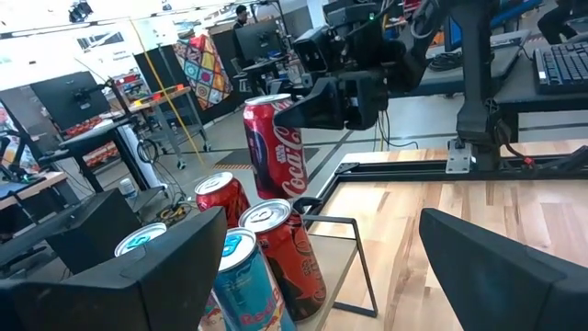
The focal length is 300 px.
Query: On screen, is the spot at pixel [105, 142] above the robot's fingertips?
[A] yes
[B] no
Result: A
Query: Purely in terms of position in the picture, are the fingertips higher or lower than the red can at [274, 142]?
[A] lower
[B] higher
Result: A
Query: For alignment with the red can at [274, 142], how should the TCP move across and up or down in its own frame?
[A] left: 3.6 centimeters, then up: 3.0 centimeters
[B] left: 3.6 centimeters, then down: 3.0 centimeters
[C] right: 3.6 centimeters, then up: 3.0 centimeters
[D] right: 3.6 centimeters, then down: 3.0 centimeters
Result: B
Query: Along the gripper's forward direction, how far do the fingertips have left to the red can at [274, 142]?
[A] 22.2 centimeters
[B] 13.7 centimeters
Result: A
